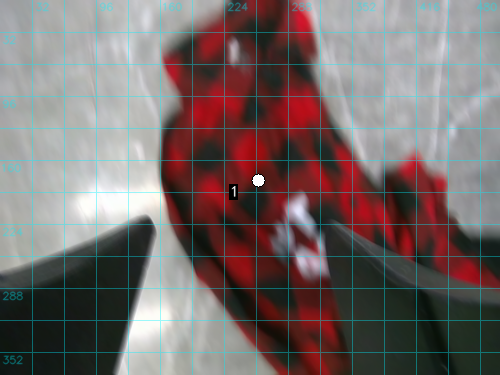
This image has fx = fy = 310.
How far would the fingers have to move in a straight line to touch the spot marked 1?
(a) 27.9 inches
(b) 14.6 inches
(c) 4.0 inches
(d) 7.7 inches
d
